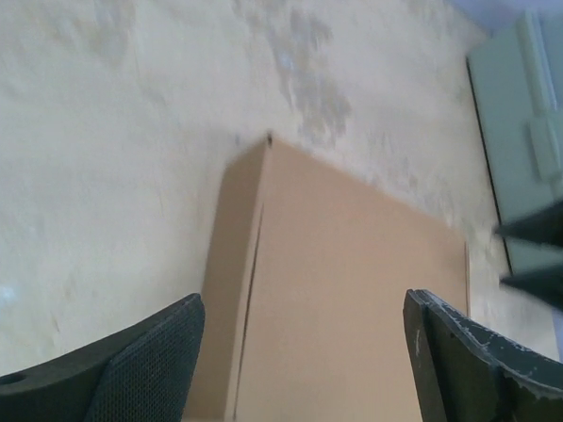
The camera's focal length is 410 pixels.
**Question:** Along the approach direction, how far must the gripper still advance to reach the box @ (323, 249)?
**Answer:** Looks like 10.4 cm.

